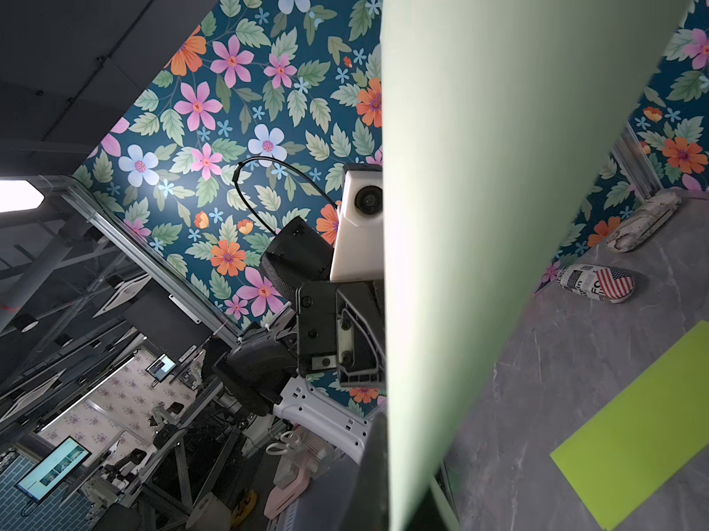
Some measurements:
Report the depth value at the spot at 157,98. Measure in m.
about 0.70 m
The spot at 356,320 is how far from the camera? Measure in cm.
about 17 cm
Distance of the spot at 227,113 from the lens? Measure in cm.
about 70 cm
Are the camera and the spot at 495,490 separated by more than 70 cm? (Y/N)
N
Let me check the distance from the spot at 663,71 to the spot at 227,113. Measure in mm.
about 874 mm
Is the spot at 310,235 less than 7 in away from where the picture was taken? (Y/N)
N
